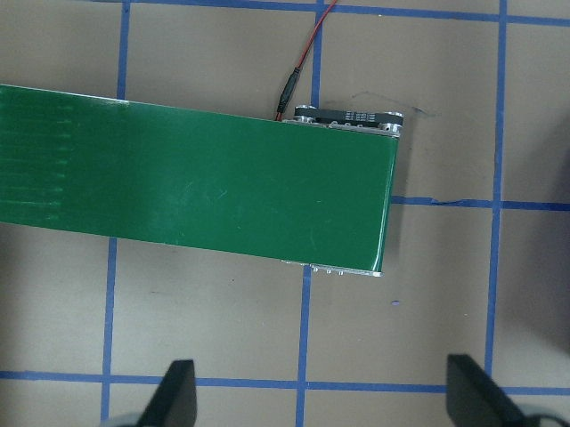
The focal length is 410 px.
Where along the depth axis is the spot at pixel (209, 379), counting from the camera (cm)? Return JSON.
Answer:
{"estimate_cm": 51.9}
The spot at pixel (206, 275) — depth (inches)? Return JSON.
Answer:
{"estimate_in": 20.4}
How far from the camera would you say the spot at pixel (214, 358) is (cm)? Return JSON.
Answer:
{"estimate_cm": 51.9}
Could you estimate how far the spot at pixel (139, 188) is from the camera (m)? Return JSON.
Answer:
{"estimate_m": 0.446}
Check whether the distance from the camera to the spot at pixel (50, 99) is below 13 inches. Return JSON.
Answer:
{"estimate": false}
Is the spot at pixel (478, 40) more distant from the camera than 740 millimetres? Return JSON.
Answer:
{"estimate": false}
